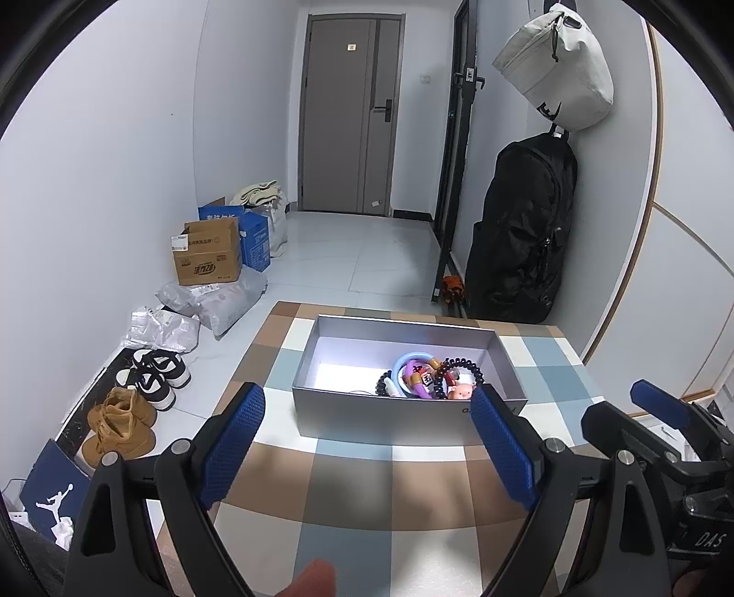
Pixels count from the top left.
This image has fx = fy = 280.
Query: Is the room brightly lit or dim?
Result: Brightly lit
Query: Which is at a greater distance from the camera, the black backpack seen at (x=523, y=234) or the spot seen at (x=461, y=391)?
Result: The black backpack
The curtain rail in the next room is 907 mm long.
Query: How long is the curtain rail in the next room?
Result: 907 mm
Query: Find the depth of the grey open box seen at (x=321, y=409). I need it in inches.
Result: About 7.7 inches
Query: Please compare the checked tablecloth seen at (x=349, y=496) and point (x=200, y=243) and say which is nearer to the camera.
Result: The checked tablecloth seen at (x=349, y=496)
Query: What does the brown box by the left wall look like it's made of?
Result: Cardboard
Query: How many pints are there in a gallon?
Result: 8 pints
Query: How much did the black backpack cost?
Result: Can't tell from the photo
